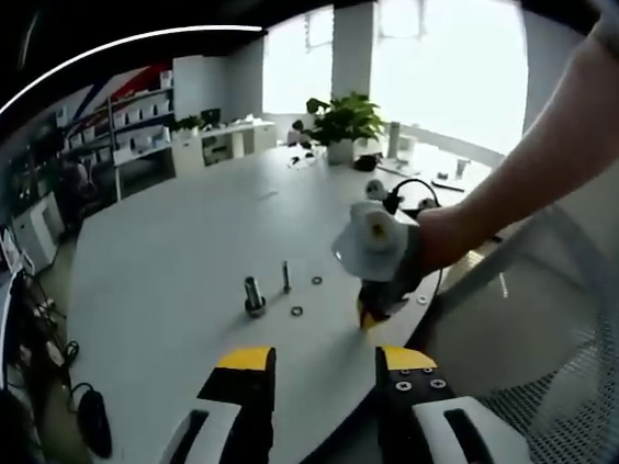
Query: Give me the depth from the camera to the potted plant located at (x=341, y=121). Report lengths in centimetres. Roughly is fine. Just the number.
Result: 94
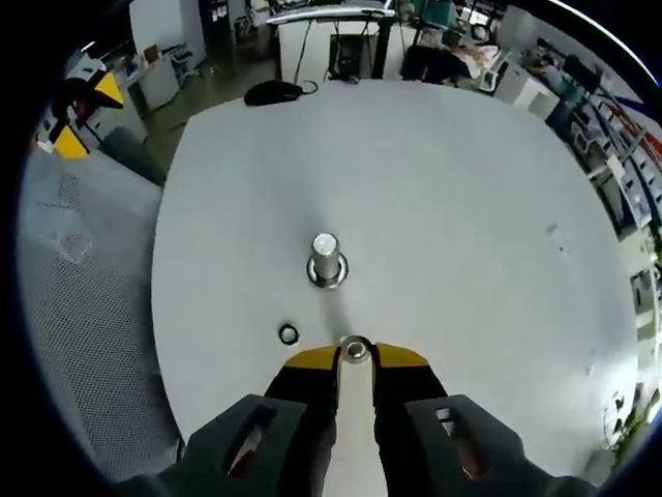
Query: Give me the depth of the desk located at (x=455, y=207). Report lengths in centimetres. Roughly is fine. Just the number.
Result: 25
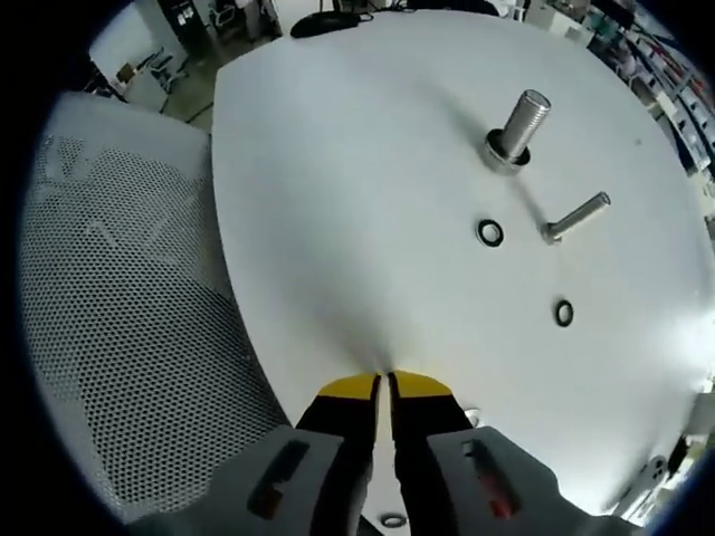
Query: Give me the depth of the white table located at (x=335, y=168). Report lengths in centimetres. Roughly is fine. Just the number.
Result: 15
